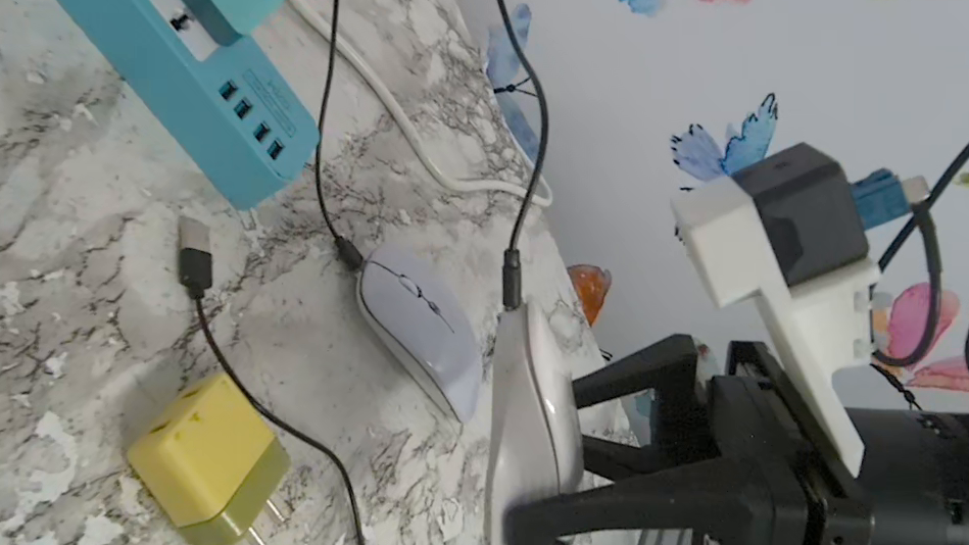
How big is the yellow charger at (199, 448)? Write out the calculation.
Physical span ≈ 4.9 cm
Endpoints: (167, 409), (256, 518)
Span in pixels = √((256 - 167)² + (518 - 409)²) = 141 px
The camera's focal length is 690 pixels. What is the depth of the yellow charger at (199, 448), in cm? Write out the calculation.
Distance from the camera = focal length · physical span / span in pixels = 690 · 4.9 / 141 = 24.0 cm
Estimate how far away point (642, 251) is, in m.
0.667
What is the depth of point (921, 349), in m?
0.571
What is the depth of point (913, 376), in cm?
58.1
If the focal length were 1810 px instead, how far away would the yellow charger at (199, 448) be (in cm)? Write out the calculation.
Distance from the camera = focal length · physical span / span in pixels = 1810 · 4.9 / 141 = 62.9 cm
